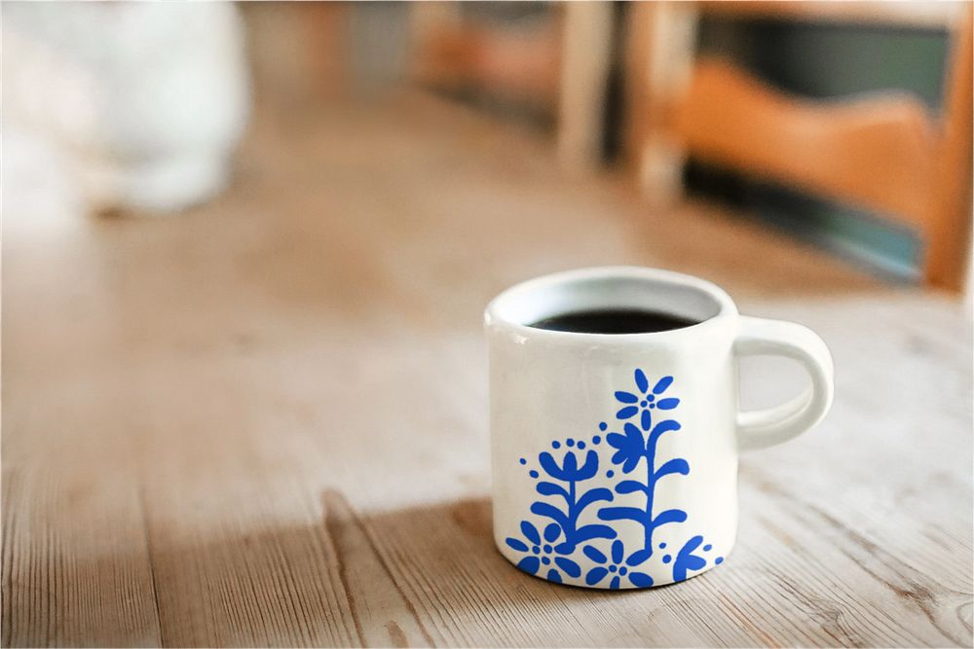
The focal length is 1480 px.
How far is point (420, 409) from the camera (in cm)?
67.5
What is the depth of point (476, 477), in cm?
59.7
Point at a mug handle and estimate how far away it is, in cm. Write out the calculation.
Pixel: (797, 406)
Opposite edges: (779, 443), (788, 322)
Apparent size = √((788 - 779)² + (443 - 322)²) = 121 px
Actual size ≈ 4.1 cm
Depth = focal length × actual size / apparent size = 1480 × 4.1 / 121 = 50.1 cm
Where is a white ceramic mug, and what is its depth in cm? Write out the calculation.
Pixel: (630, 424)
Opposite edges: (513, 561), (732, 302)
Apparent size = √((732 - 513)² + (561 - 302)²) = 339 px
Actual size ≈ 11.4 cm
Depth = focal length × actual size / apparent size = 1480 × 11.4 / 339 = 49.8 cm
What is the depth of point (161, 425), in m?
0.66
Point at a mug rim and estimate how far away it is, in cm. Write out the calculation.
Pixel: (607, 273)
Opposite edges: (486, 306), (730, 297)
Apparent size = √((730 - 486)² + (306 - 297)²) = 244 px
Actual size ≈ 8.7 cm
Depth = focal length × actual size / apparent size = 1480 × 8.7 / 244 = 52.8 cm
